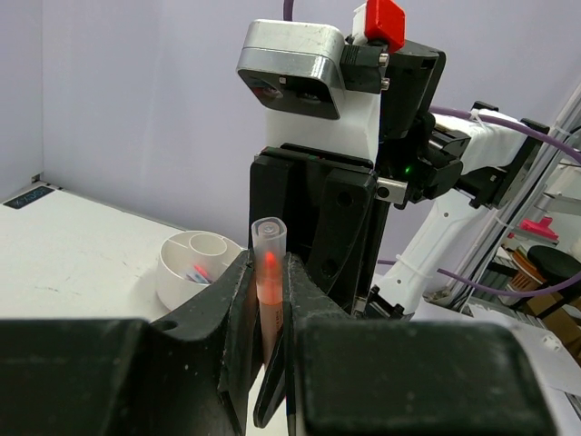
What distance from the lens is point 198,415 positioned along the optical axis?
6.1 centimetres

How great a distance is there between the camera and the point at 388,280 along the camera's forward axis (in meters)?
0.545

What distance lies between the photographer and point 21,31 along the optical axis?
0.674 meters

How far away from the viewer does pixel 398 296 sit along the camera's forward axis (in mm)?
535

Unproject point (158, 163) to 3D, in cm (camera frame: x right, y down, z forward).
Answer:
(-28.6, -13.1, 81.4)

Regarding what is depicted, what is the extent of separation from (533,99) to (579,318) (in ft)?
6.170

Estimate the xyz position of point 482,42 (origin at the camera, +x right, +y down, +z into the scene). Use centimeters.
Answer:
(36.2, -32.6, 64.2)

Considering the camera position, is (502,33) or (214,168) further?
(214,168)

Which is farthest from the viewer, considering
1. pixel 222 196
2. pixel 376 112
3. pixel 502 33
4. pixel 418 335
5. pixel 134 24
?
pixel 222 196

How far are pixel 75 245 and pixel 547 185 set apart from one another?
38.48 inches

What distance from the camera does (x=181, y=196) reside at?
0.844m

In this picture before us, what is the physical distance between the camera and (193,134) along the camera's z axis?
0.776 metres

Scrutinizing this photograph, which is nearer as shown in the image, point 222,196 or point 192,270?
point 192,270

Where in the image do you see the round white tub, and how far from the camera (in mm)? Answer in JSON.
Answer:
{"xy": [192, 263], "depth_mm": 565}

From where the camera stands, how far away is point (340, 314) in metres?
0.084

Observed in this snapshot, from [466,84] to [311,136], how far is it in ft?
2.095

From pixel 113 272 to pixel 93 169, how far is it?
32.7cm

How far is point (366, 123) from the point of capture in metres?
0.161
